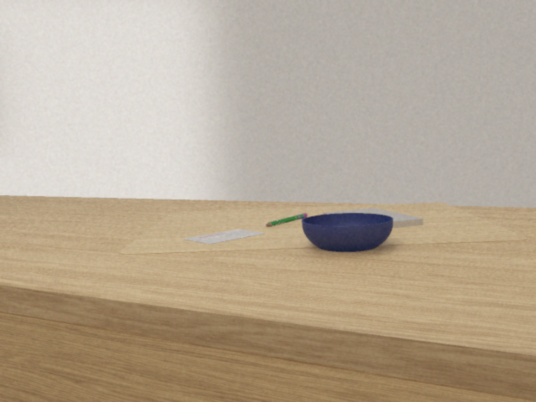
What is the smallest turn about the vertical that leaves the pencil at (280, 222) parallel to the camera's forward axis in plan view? 36°
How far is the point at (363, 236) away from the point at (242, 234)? 0.193 meters
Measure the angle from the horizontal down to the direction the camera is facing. 7°
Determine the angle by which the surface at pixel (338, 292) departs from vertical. 90°
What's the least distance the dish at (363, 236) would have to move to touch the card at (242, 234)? 0.088 meters
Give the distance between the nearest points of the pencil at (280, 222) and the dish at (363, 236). 0.118 meters
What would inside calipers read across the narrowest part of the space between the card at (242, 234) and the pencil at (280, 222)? 0.024 meters
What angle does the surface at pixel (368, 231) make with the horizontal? 82°
